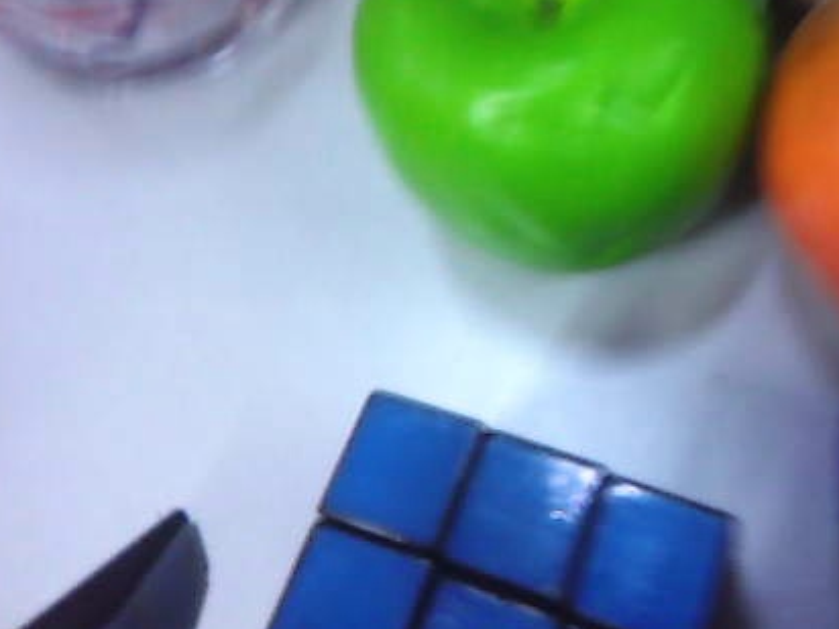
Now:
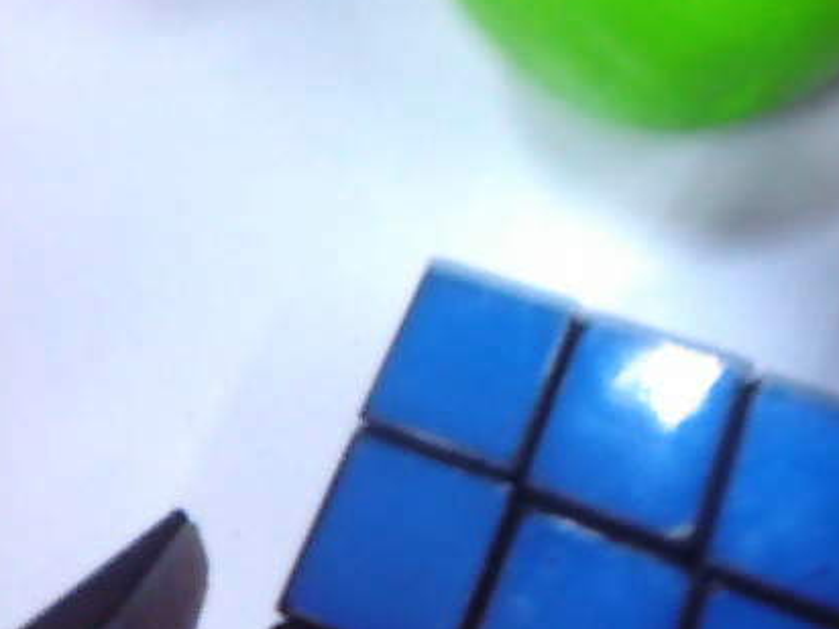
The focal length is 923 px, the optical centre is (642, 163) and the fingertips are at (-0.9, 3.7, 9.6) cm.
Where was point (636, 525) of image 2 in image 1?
[519, 588]
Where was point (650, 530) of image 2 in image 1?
[529, 591]
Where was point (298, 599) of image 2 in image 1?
out of view
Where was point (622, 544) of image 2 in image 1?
[509, 602]
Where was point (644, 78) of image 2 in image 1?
[539, 237]
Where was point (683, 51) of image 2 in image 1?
[567, 220]
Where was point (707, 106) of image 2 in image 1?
[590, 254]
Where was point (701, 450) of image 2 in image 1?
[568, 534]
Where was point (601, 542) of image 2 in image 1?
[495, 601]
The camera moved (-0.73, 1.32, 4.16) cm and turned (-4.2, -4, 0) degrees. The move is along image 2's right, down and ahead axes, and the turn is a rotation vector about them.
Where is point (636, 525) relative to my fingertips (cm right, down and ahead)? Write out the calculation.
In image 1: (519, 588)
Lens distortion: small
Without the rotation = (519, 588) rotated by (4.2, 4, 0) degrees = (587, 506)
Disparity in x = 587 - 636 = -49 px
Pixels from centre = 587 - 642 = -55 px
Depth = (focal length · move right - pixels from centre · move ahead) / disparity = (923 · (-0.73) - (-55) · 4.16) / (-49) = (-673.79 - (-228.8)) / (-49) = -444.99 / (-49) = 9.1 cm
Right of the camera = (x - centre x) · depth / focal length = (636 - 642) · 9.1 / 923 = -0.1 cm
Down from the camera = (y - centre y) · depth / focal length = (525 - 163) · 9.1 / 923 = 3.6 cm
Offset = (right, down, depth) - fingertips = (-0.1, 3.6, 9.1) - (-0.9, 3.7, 9.6) = (0.8, -0.1, -0.5) cm
If I closed now, would that point be between the fingertips? yes
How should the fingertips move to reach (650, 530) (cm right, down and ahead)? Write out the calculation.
In image 1: (529, 591)
Lens distortion: small
Without the rotation = (529, 591) rotated by (4.2, 4, 0) degrees = (596, 509)
Disparity in x = 596 - 650 = -54 px
Pixels from centre = 596 - 642 = -46 px
Depth = (focal length · move right - pixels from centre · move ahead) / disparity = (923 · (-0.73) - (-46) · 4.16) / (-54) = (-673.79 - (-191.36)) / (-54) = -482.43 / (-54) = 8.9 cm
Right of the camera = (x - centre x) · depth / focal length = (650 - 642) · 8.9 / 923 = 0.1 cm
Down from the camera = (y - centre y) · depth / focal length = (530 - 163) · 8.9 / 923 = 3.5 cm
Offset = (right, down, depth) - fingertips = (0.1, 3.5, 8.9) - (-0.9, 3.7, 9.6) = (1.0, -0.2, -0.7) cm
If I closed now, would that point be between the fingertips? yes
